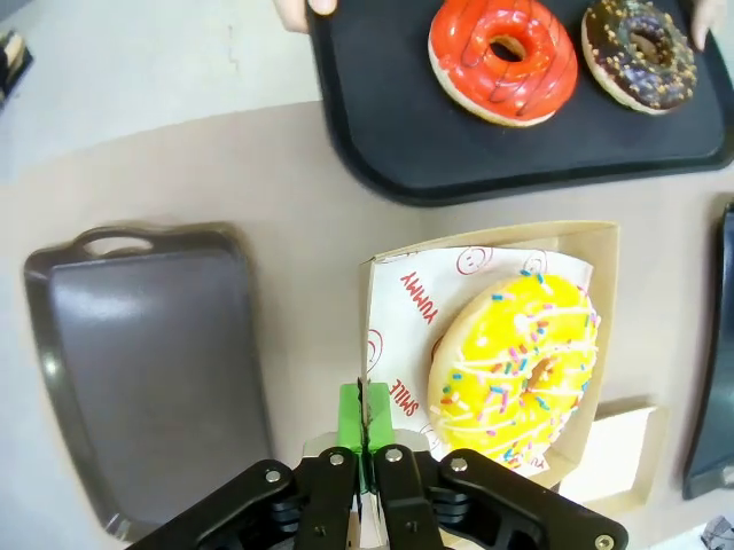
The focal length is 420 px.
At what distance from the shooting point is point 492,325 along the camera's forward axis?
0.15 metres

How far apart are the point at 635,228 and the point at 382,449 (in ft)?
1.20

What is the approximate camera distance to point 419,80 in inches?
12.96

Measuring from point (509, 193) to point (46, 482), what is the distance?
0.71 m

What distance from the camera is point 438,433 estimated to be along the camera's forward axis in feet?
0.53

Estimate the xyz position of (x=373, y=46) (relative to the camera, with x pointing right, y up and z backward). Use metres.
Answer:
(0.006, 0.205, -0.324)

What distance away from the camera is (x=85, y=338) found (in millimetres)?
383

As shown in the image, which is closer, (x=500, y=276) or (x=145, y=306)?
(x=500, y=276)

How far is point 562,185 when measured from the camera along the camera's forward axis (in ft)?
1.11

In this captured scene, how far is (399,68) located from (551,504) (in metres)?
0.34

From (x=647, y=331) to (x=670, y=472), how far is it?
217 millimetres

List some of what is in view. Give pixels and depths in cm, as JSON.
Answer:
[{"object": "yellow donut", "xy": [516, 367], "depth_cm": 15.5}]

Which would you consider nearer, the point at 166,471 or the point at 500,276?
the point at 500,276

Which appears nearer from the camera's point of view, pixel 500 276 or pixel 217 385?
pixel 500 276

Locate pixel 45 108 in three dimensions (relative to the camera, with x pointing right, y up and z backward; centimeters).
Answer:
(-37.3, 20.0, -34.8)

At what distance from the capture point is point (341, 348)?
0.37 meters

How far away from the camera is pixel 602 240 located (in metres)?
0.18

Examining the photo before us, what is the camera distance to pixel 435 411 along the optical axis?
15.8 centimetres
